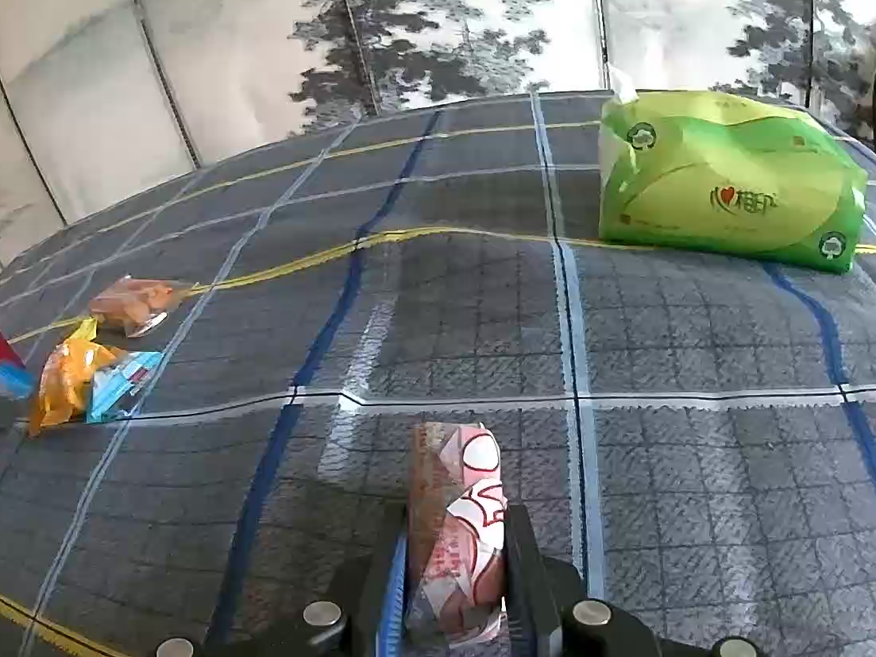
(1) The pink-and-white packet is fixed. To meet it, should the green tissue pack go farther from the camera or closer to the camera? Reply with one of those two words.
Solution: closer
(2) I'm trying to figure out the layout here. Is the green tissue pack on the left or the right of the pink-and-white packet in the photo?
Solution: right
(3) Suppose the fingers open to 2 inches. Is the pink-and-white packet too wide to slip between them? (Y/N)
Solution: N
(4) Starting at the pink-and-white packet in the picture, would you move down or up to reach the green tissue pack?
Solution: up
